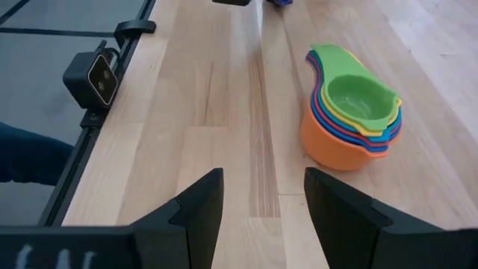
how much left or right till im lined up with the big orange cup @ (x=337, y=154)
Reply in plain English.
=> 7.5 cm to the right or so.
if the hand moves 13 cm straight ahead, does it still fall short of the big orange cup @ (x=337, y=154)
=> No
